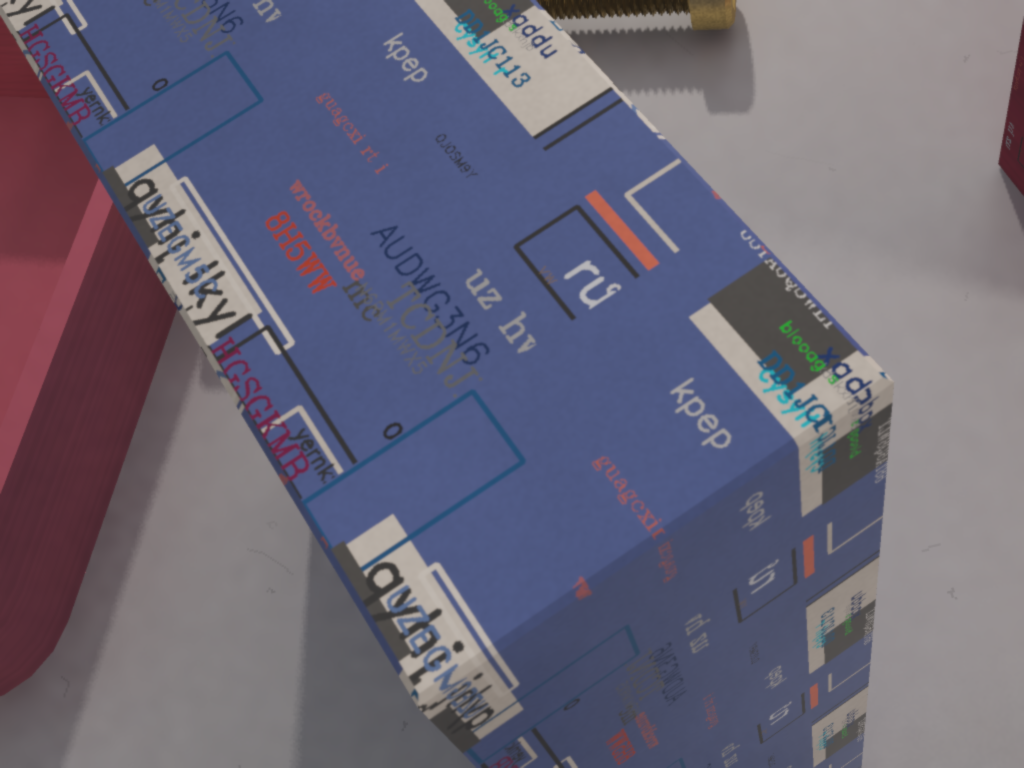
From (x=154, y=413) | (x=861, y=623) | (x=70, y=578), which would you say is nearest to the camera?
(x=861, y=623)

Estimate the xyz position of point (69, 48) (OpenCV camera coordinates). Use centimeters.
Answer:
(-5.8, -4.4, 18.5)

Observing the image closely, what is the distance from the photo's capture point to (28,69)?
1.494 feet

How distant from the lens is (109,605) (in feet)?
1.242

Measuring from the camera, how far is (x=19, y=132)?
18.25 inches

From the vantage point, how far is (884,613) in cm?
33.6

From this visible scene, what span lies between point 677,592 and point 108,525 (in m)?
0.273

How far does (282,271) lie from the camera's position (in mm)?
161

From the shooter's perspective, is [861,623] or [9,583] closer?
[861,623]

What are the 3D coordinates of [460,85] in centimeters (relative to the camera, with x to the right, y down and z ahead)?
(-0.6, -3.6, 16.8)

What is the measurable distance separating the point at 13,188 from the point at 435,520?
354 mm

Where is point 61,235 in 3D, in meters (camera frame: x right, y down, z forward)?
(-0.141, -0.046, 0.439)

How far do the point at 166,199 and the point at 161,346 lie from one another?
252mm

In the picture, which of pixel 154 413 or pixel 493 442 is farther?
pixel 154 413

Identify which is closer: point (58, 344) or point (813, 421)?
point (813, 421)

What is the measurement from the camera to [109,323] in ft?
1.265

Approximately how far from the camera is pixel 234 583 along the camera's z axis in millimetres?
374

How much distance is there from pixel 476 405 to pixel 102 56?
76mm

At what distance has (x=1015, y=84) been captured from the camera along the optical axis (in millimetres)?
355

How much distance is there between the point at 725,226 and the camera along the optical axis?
0.498ft

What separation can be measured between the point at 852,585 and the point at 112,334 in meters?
0.258

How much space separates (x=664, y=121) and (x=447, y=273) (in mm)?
274

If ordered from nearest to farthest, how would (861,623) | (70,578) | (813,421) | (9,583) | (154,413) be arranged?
(813,421) < (861,623) < (9,583) < (70,578) < (154,413)
